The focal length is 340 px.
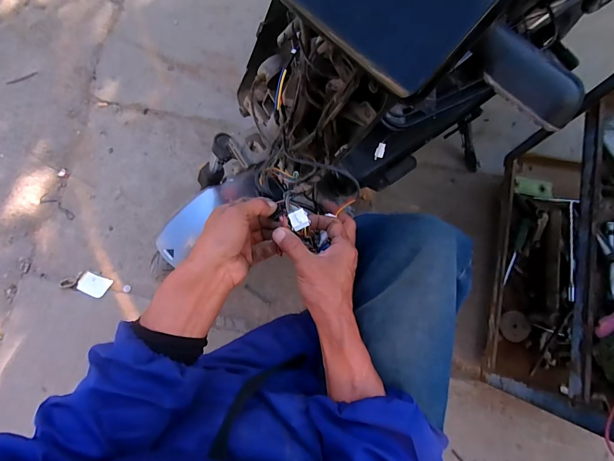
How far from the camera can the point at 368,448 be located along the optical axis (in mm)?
321

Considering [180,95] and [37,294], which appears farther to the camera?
[180,95]

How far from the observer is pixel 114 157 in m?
1.108

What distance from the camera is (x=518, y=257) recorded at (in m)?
0.921

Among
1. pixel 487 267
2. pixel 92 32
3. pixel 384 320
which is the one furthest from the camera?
pixel 92 32

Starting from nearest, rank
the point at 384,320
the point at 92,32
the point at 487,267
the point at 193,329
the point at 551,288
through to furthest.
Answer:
1. the point at 193,329
2. the point at 384,320
3. the point at 551,288
4. the point at 487,267
5. the point at 92,32

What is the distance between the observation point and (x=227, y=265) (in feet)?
1.237

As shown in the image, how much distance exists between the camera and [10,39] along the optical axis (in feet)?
3.882

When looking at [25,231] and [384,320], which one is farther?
[25,231]

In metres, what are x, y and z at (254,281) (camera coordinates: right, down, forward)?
(-0.161, 0.155, 1.024)

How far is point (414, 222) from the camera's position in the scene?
17.27 inches

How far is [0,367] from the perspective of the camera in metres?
0.933

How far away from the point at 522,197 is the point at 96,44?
1473 millimetres

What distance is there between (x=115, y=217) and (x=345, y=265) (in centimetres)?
94.9

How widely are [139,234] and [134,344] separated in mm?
823

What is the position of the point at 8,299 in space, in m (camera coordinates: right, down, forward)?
(-0.903, 0.209, 0.989)

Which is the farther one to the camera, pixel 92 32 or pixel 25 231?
pixel 92 32

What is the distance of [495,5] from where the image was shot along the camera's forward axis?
19.5cm

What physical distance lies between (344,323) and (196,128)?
975mm

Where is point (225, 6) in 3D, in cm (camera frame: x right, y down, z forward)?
(-29.8, -81.0, 123.4)

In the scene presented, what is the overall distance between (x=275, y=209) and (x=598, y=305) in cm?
60.9

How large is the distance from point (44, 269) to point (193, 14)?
100.8 centimetres

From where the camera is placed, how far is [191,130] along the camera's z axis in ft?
3.742
